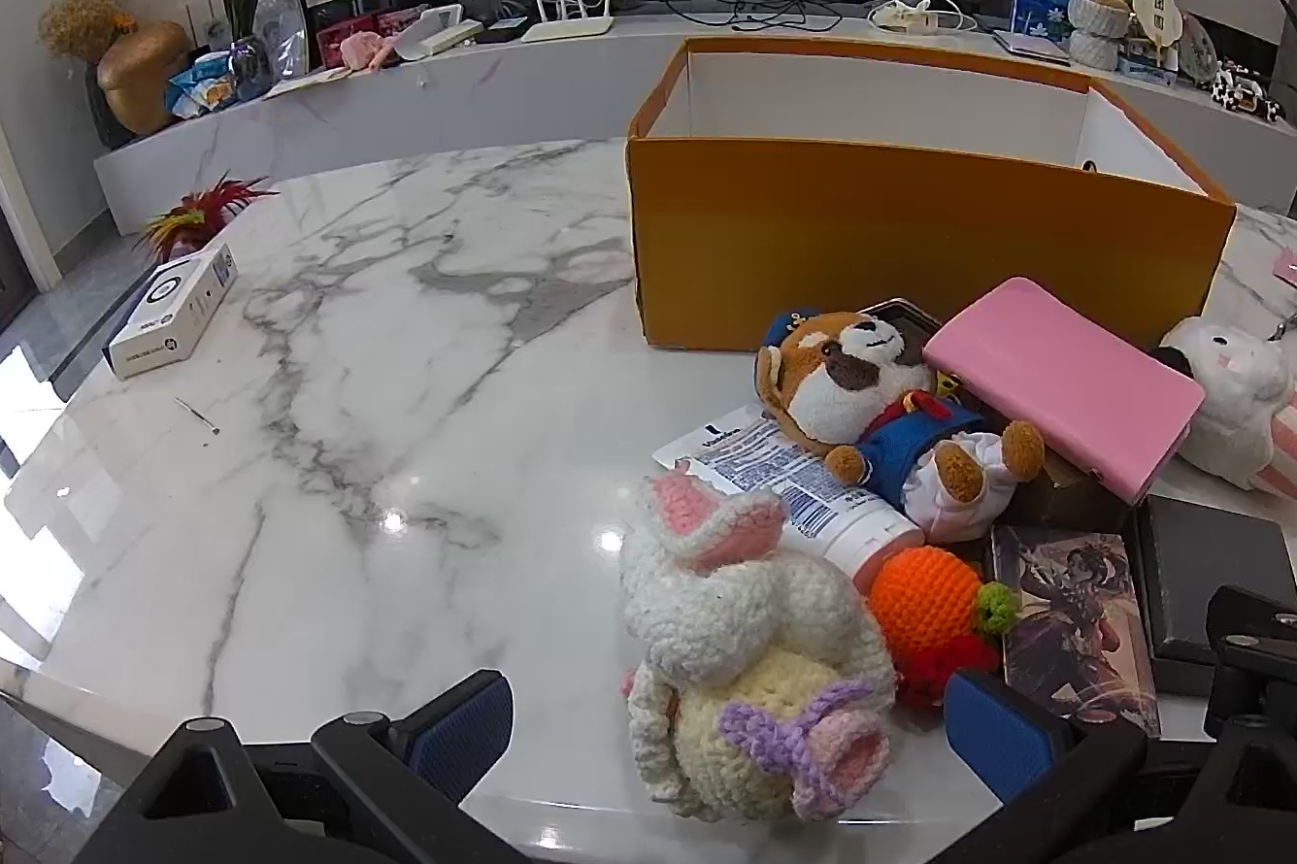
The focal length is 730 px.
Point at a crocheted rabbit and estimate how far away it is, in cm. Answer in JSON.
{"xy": [763, 682], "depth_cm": 17.3}
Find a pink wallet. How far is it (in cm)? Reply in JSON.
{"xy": [1103, 402], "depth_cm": 24.4}
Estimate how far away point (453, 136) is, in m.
1.452
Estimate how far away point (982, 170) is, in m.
0.286
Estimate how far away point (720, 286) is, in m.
0.340
